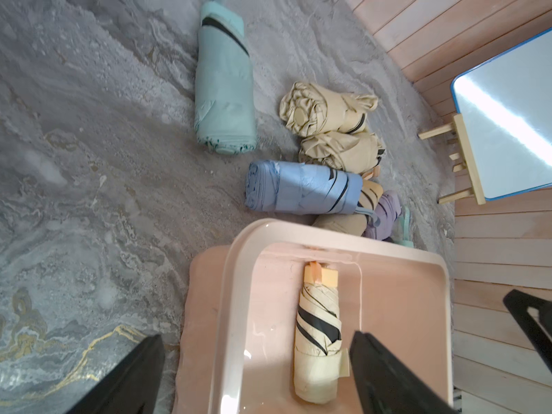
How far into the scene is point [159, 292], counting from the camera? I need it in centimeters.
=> About 21.9 centimeters.
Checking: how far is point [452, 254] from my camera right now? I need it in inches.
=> About 27.6 inches from the camera.
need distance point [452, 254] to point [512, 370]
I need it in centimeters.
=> It's about 27.6 centimeters.
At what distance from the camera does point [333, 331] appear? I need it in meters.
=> It's about 0.306 meters away.
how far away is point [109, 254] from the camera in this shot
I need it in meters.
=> Estimated at 0.197 meters.
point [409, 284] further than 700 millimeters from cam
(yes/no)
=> no
